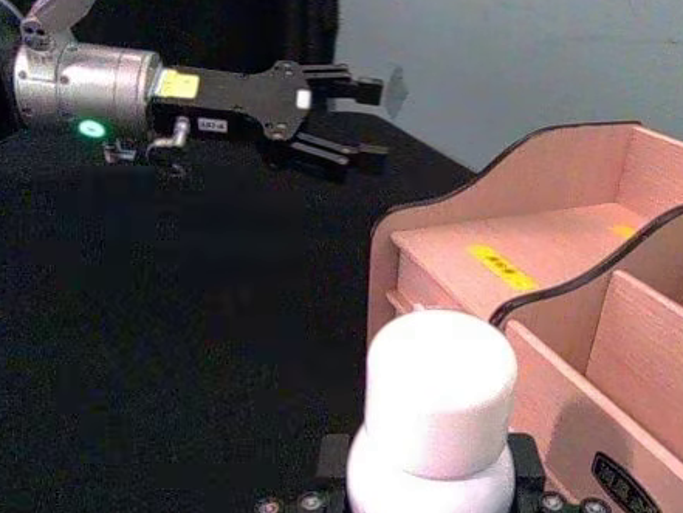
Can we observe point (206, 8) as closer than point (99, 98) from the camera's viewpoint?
No

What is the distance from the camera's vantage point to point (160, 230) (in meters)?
0.53

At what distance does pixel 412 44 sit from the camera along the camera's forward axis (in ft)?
2.60

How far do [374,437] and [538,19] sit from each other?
54.8 centimetres

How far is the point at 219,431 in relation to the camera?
1.043 ft

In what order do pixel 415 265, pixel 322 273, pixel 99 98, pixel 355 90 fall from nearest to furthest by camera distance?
pixel 415 265 < pixel 99 98 < pixel 355 90 < pixel 322 273

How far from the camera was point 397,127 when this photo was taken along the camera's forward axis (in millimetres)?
862

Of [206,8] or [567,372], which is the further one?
[206,8]

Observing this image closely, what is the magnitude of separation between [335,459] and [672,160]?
30.9 cm

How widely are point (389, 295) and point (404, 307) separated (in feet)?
0.06

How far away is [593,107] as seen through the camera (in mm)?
528

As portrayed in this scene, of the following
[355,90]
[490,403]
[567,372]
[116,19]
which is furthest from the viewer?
[116,19]

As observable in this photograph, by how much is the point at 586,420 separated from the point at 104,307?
0.32 meters

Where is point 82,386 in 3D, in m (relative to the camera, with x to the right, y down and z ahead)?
(-0.142, 0.072, 0.349)

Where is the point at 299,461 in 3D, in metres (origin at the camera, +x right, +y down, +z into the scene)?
(-0.020, 0.100, 0.300)

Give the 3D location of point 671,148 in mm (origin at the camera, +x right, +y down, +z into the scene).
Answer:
(201, -66, 354)

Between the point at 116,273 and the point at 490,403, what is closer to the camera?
the point at 490,403

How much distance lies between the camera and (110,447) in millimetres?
308

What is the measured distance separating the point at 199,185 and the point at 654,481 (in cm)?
52.7

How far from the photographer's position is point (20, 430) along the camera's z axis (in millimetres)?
318

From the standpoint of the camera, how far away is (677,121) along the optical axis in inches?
17.75

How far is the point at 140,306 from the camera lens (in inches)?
16.72

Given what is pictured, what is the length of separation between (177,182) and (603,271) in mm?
475
